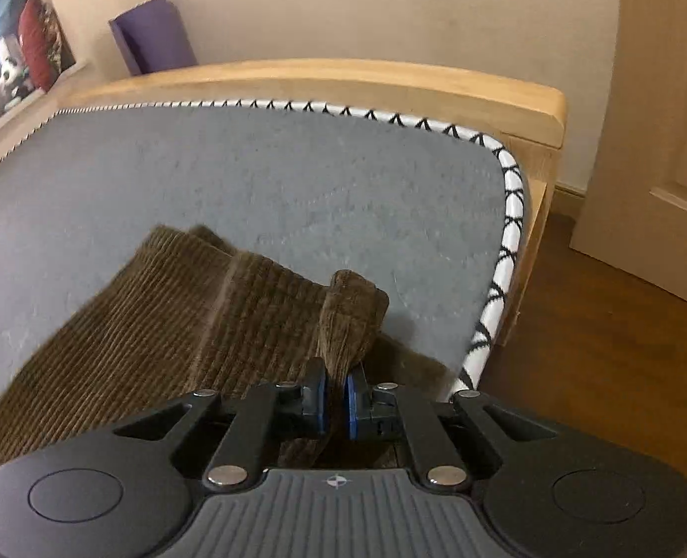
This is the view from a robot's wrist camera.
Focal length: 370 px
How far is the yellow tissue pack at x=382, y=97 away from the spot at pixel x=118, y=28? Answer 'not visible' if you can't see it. not visible
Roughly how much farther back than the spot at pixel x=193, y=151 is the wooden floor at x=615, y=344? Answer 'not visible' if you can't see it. 0.299 m.
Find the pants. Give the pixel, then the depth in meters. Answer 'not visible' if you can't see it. x=182, y=314, 0.218 m
